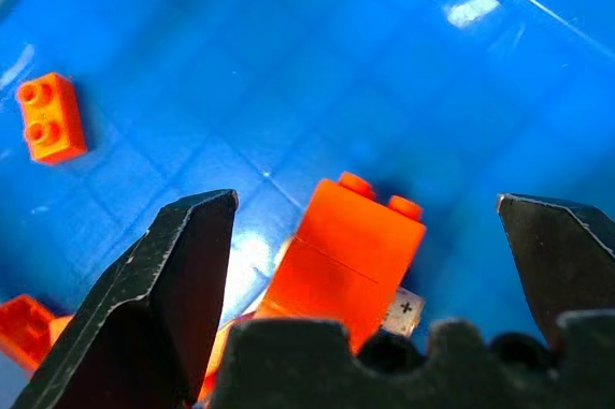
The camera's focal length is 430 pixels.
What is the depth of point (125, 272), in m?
0.063
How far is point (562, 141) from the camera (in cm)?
13.4
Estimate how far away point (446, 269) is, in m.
0.131
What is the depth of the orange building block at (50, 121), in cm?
16.8
